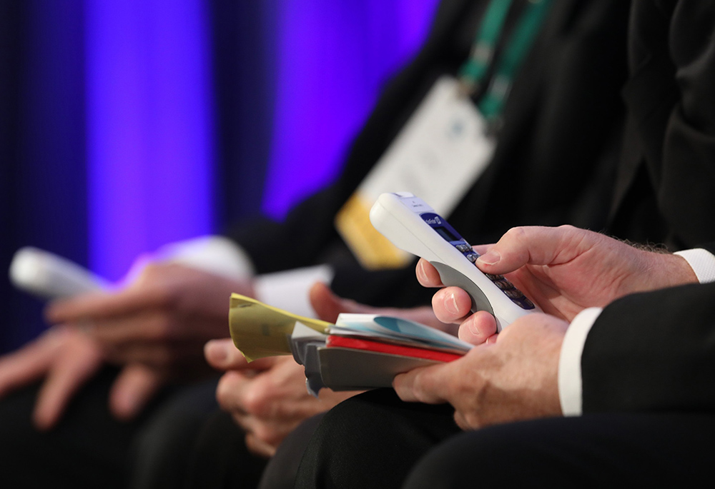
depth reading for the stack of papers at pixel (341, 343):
0.70 metres.
